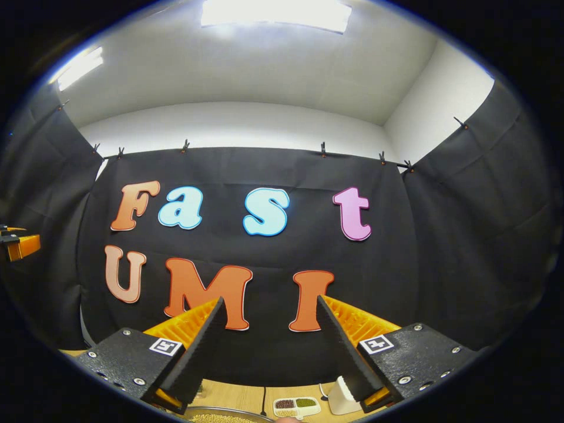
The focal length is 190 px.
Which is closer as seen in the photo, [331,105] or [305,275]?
[305,275]

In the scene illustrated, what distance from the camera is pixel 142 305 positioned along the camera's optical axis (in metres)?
0.486

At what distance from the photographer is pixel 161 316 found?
494mm

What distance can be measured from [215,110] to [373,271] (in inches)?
86.57

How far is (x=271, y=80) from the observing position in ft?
5.184

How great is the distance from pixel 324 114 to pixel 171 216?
6.795 ft

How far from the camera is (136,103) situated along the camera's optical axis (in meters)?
1.501

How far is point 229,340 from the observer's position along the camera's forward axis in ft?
1.621

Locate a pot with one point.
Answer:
(225, 412)

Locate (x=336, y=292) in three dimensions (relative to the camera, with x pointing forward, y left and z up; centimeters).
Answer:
(58.0, -19.5, -31.8)

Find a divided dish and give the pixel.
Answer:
(295, 405)

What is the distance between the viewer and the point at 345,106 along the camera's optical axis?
1.843 metres

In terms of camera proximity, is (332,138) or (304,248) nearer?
(304,248)

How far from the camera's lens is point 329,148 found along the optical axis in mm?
1703

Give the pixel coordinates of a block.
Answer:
(342,396)

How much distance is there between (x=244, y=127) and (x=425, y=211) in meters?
1.739

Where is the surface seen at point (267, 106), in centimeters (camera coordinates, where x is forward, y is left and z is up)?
(186.1, 15.1, 138.5)

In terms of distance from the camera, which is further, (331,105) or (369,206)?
(331,105)

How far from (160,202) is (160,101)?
2.090 m

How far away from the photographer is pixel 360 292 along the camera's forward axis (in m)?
0.582
